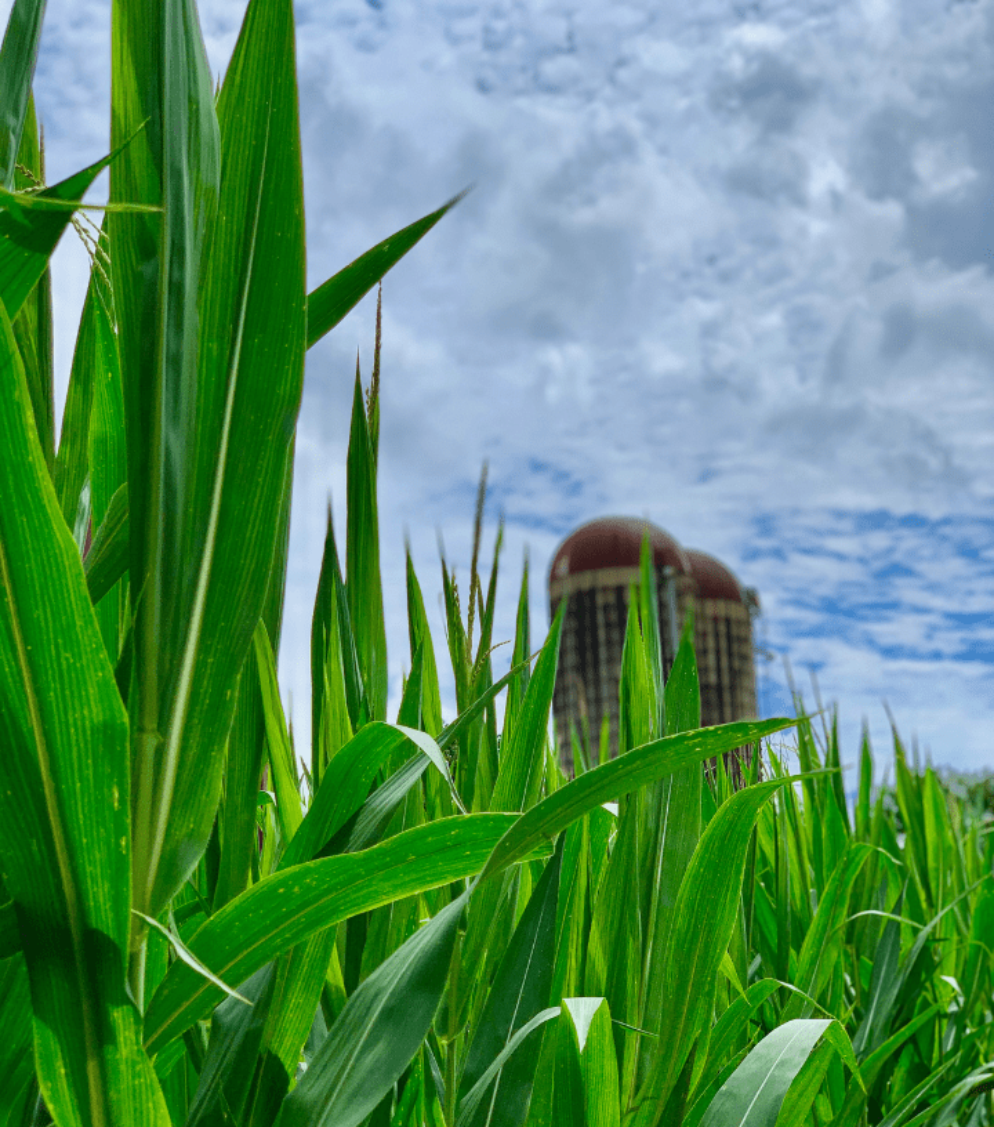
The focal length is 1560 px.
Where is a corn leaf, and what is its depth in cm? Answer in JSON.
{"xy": [316, 908], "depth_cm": 177.7}
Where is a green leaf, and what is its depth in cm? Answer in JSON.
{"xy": [670, 830], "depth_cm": 187.7}
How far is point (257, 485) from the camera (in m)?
1.788
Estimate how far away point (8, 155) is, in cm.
180.8
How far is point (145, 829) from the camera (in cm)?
177.6
